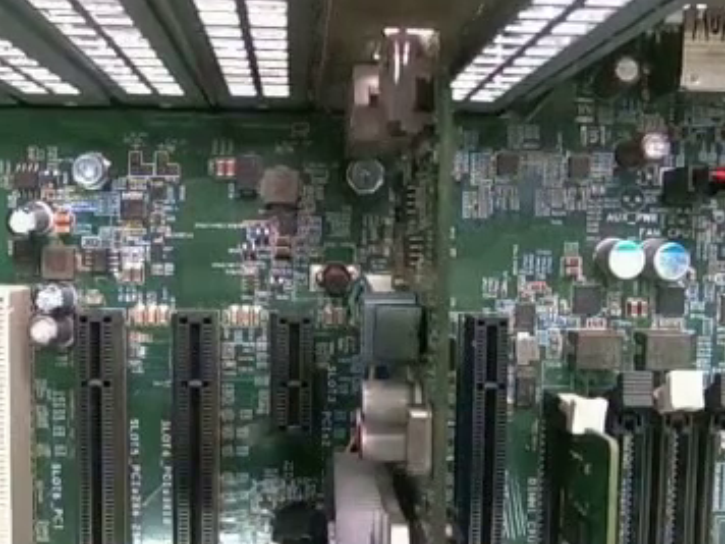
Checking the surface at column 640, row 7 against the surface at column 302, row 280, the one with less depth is the surface at column 640, row 7.
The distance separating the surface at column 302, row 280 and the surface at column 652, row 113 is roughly 3.3 inches.
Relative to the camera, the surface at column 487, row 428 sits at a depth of 6.7 inches.
